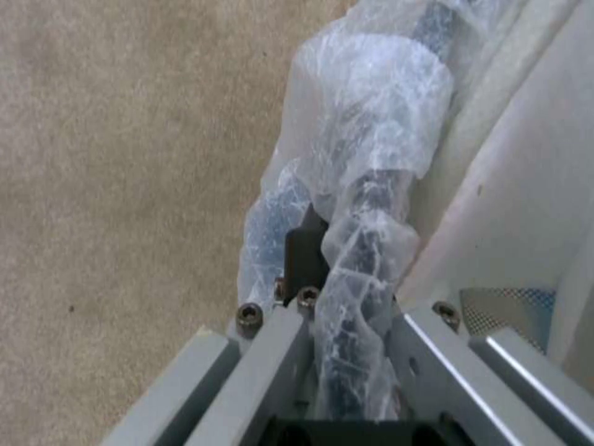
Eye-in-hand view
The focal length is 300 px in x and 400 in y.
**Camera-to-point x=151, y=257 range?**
around 37.3 centimeters

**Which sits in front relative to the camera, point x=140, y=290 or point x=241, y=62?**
point x=140, y=290

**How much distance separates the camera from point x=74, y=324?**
around 34.8 centimeters

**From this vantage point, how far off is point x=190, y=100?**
around 41.4 centimeters

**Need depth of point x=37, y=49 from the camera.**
around 38.4 centimeters

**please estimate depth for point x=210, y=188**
around 39.9 centimeters

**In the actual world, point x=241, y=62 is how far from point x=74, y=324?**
around 32.7 centimeters

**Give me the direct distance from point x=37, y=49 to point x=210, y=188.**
around 25.6 centimeters

